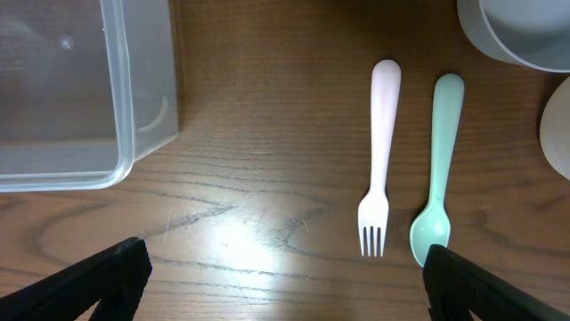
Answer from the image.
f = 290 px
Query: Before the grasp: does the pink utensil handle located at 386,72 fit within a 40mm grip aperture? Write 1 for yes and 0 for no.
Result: 1
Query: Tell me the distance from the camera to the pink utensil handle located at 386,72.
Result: Roughly 220mm from the viewpoint.
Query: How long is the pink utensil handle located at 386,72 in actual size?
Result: Roughly 106mm.
